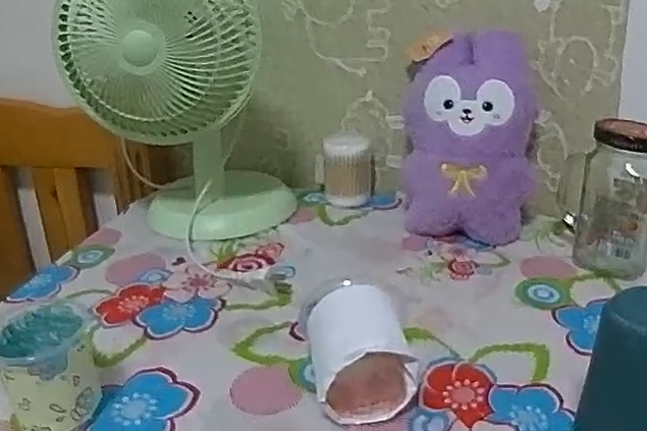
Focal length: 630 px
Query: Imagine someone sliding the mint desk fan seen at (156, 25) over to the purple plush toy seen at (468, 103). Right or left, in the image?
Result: right
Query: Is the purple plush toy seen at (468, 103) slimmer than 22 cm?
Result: Yes.
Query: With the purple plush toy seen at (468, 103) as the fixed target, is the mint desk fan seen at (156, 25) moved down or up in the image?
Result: down
